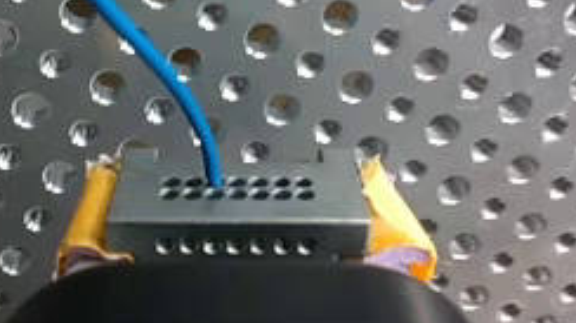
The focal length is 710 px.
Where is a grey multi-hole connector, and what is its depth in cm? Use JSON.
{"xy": [286, 213], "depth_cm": 10.9}
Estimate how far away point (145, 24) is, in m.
0.171
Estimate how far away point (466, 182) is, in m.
0.202
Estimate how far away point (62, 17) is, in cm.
16.9
